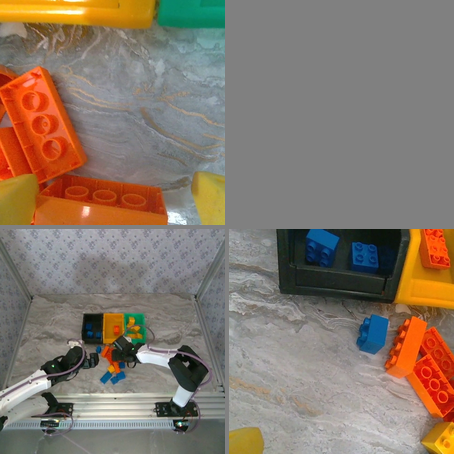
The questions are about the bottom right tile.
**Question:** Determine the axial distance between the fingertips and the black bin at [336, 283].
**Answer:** 158mm

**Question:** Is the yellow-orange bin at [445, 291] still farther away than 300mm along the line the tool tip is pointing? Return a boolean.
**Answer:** false

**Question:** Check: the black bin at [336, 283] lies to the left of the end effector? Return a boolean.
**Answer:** true

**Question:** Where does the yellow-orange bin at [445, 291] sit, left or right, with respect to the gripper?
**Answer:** right

